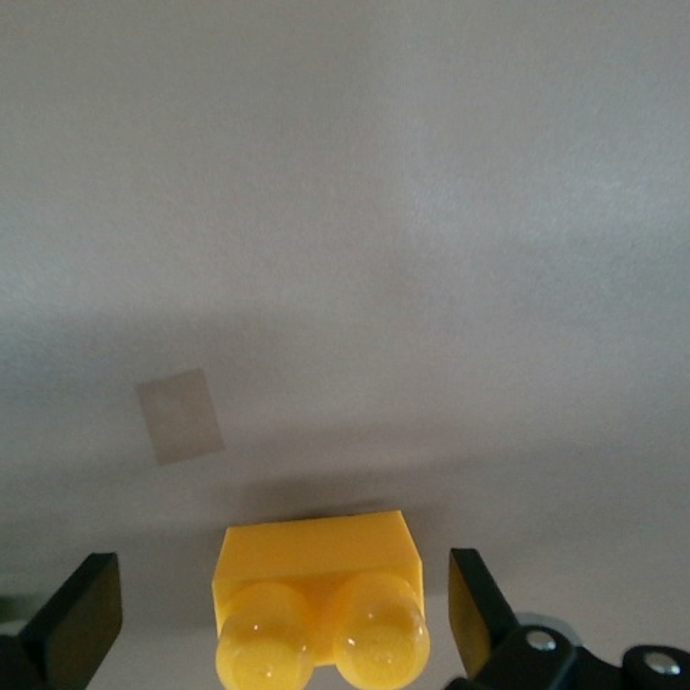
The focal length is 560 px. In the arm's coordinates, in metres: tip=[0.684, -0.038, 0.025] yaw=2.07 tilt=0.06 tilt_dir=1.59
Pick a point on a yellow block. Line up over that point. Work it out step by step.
Yellow block: at (315, 591)
Going straight down, the gripper lands at: (287, 551)
Gap right in the image ≈ 0.008 m
Gap up in the image ≈ -0.009 m
Image right, in the arm's axes = (cos(yaw), sin(yaw)) = (cos(2.07), sin(2.07)) = (-0.479, 0.878)
Image up, in the arm's axes = (-sin(yaw), cos(yaw)) = (-0.878, -0.479)
Move = gap right × image right + gap up × image up = 0.008 × (-0.479, 0.878) + (-0.009) × (-0.878, -0.479) = (0.004, 0.011) m
Goal = tip + move = (0.684, -0.038) + (0.004, 0.011) = (0.688, -0.027) m
Distance to move = √(0.004² + 0.011²) = 0.012 m
Lined up already (within 0.02 m)? 0.012 < 0.02, so yes
